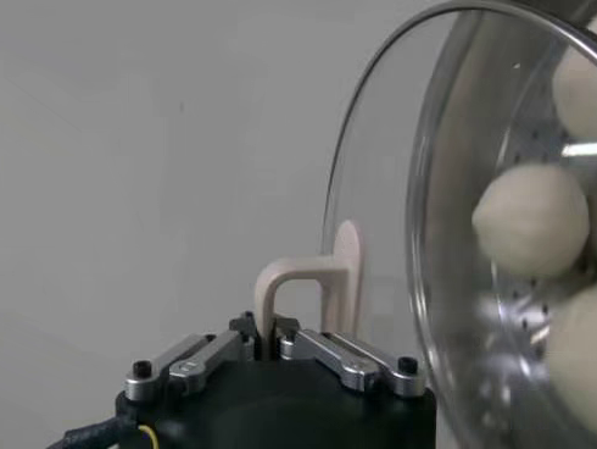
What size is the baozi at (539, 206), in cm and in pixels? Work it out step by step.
Actual size ≈ 7.8 cm
Opposite edges: (507, 272), (559, 167)
Size in the image = √((559 − 507)² + (272 − 167)²) = 117 px
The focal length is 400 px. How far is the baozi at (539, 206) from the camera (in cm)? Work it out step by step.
Distance = focal length × actual size / size in the image = 400 × 7.8 / 117 = 26.7 cm
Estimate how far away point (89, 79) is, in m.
0.521
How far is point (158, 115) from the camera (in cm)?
52.0
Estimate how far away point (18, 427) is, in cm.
57.5
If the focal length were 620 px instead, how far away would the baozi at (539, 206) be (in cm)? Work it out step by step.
Distance = focal length × actual size / size in the image = 620 × 7.8 / 117 = 41.3 cm
